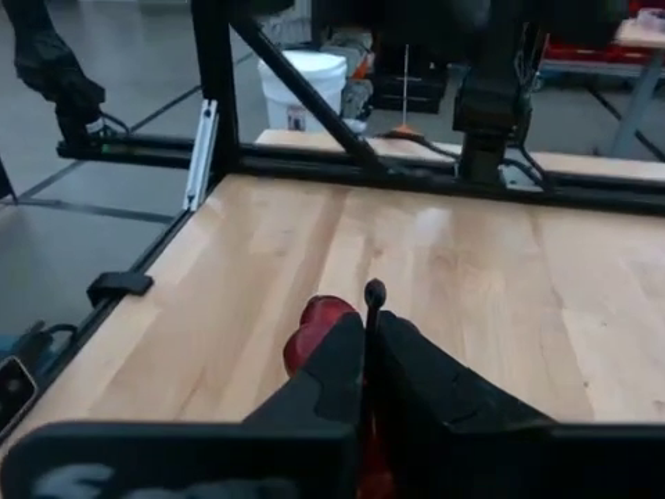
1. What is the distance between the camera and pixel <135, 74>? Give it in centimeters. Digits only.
378.8
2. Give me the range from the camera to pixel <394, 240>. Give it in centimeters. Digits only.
52.1
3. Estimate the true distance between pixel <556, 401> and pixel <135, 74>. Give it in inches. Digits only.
167.0
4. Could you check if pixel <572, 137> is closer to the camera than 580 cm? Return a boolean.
true
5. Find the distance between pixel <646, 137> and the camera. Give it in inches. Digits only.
115.4
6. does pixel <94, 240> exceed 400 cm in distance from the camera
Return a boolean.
false
